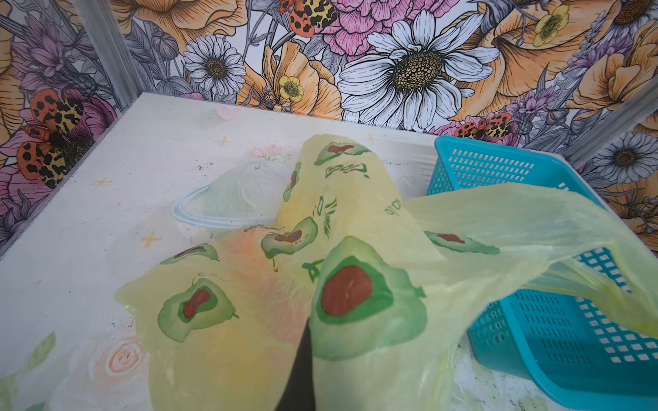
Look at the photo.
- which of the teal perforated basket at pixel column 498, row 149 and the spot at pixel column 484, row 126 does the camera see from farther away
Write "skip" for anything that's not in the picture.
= spot at pixel column 484, row 126
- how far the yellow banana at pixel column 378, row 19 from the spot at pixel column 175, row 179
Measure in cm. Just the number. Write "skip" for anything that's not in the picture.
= skip
